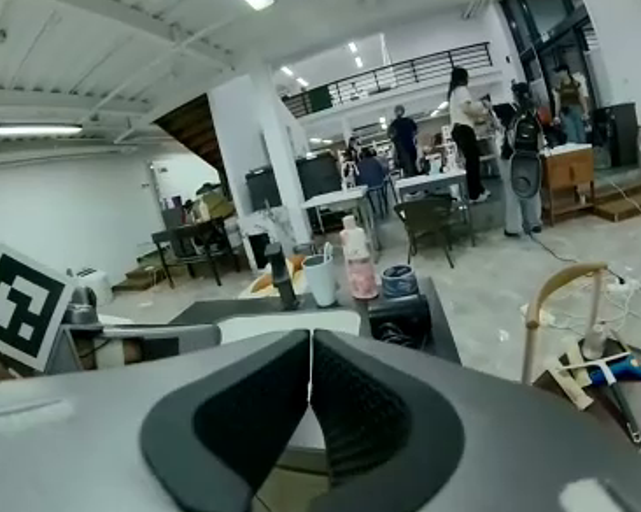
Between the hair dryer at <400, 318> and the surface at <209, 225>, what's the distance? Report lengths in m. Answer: around 3.57 m
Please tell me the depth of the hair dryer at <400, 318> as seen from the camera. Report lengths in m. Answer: around 0.49 m
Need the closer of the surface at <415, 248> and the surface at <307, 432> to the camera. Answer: the surface at <307, 432>
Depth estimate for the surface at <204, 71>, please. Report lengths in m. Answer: around 2.85 m
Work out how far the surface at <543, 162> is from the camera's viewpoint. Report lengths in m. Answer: around 2.14 m
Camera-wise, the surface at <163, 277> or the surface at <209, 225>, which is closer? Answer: the surface at <209, 225>
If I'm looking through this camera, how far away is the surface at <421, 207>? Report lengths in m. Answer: around 2.25 m
